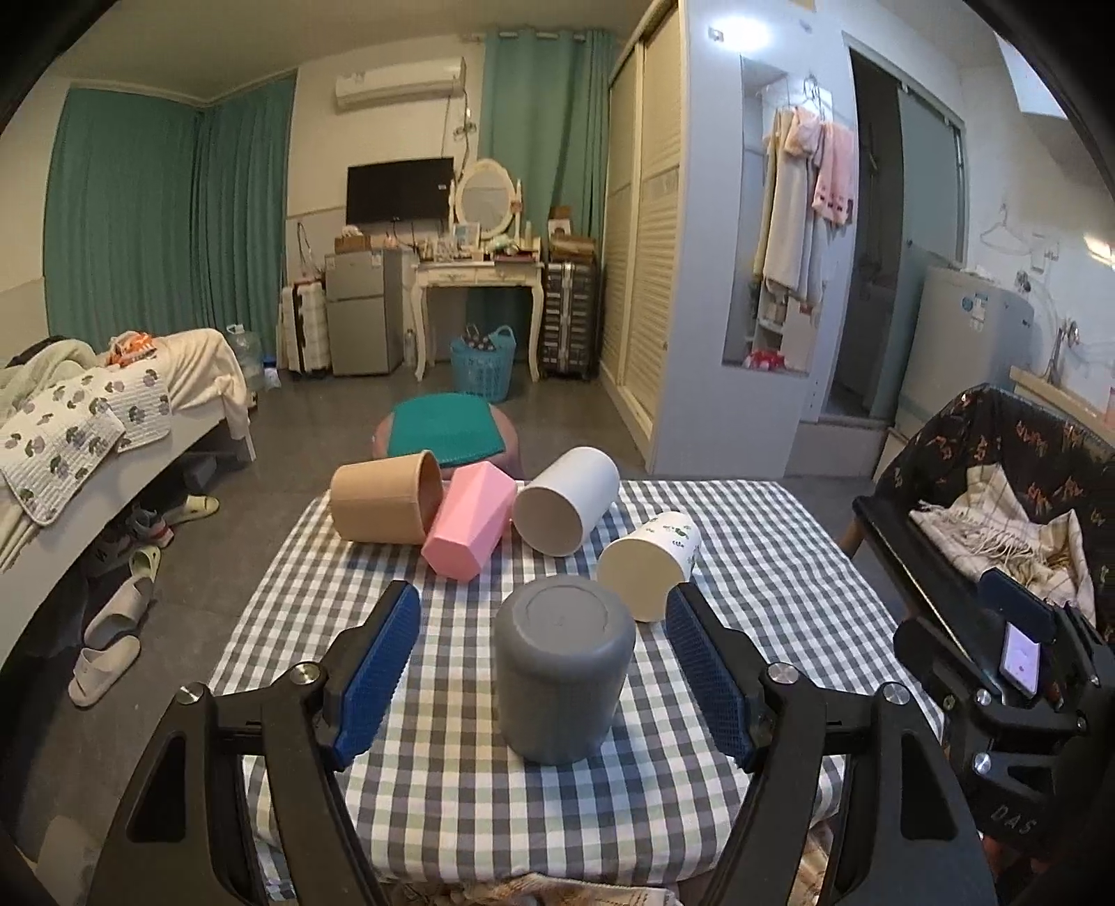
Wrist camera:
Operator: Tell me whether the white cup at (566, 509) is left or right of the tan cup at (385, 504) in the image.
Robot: right
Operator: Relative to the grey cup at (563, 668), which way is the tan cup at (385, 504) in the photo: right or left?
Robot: left
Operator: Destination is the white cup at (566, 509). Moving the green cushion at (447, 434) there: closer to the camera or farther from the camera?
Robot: closer
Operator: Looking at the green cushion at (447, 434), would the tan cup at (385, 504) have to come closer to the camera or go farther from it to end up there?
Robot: farther
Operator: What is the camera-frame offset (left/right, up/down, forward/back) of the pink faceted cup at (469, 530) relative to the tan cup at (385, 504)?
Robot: right 72 millimeters / down 19 millimeters / back 5 millimeters
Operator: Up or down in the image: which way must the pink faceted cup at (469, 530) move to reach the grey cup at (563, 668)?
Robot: down
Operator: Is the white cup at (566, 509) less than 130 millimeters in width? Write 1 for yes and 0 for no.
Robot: 1
